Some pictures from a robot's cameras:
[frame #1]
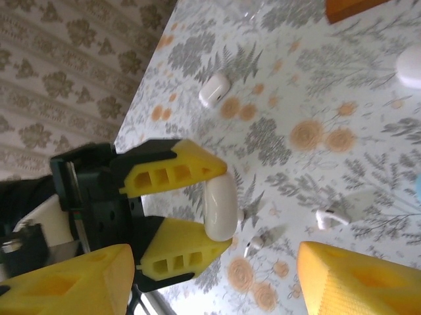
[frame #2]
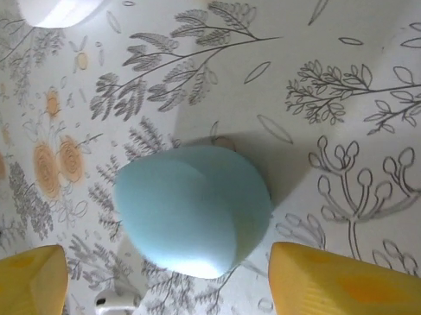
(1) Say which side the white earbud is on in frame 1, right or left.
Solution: right
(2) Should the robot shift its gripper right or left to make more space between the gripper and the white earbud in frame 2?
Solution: right
